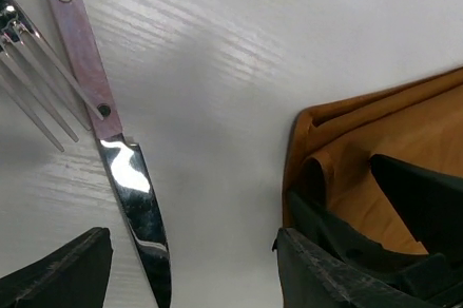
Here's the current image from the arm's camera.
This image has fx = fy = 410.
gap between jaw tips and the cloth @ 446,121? Roughly 25.1 cm.
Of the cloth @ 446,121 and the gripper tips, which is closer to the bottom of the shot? The gripper tips.
